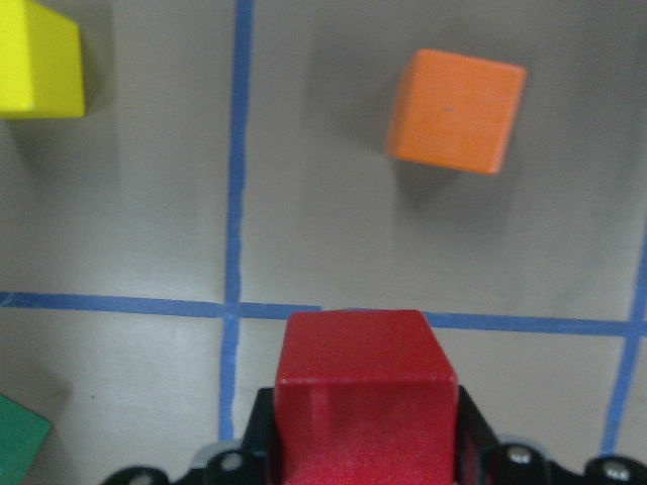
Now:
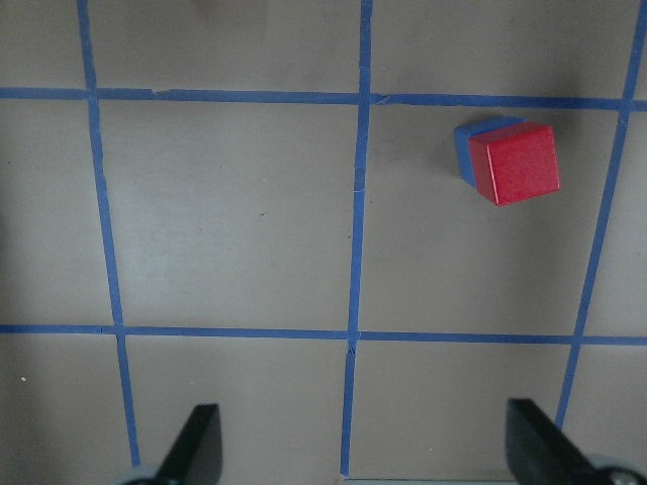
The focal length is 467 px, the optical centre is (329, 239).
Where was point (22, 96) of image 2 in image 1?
[126, 309]
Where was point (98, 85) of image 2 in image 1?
[242, 299]
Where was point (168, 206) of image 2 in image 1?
hidden
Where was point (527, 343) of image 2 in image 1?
out of view
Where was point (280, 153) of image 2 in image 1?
[500, 399]
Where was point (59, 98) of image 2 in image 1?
[181, 314]
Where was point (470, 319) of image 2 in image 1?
out of view
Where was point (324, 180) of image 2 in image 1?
[559, 437]
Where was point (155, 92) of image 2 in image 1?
[325, 311]
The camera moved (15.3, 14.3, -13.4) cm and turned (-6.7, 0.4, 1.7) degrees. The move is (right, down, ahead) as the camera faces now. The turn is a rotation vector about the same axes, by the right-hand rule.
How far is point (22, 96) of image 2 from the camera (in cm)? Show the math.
Same point in image 1: (126, 309)
Lens distortion: small
Corrected for the turn = (126, 309) rotated by (6.7, -0.4, -1.7) degrees = (126, 260)
Parallax in y = 260 − 96 = 164 px
Pixels from centre = 260 − 239 = 21 px
Depth = (focal length × move down − pixels from centre × move ahead) / parallax = (467 × 14.3 − 21 × (-13.4)) / 164 = (6678.1 − (-281.4)) / 164 = 6959.5 / 164 = 42.4 cm
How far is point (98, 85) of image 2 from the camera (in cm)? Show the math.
Same point in image 1: (242, 299)
Lens distortion: small
Corrected for the turn = (242, 299) rotated by (6.7, -0.4, -1.7) degrees = (240, 247)
Parallax in y = 247 − 85 = 162 px
Pixels from centre = 247 − 239 = 8 px
Depth = (focal length × move down − pixels from centre × move ahead) / parallax = (467 × 14.3 − 8 × (-13.4)) / 162 = (6678.1 − (-107.2)) / 162 = 6785.3 / 162 = 41.9 cm
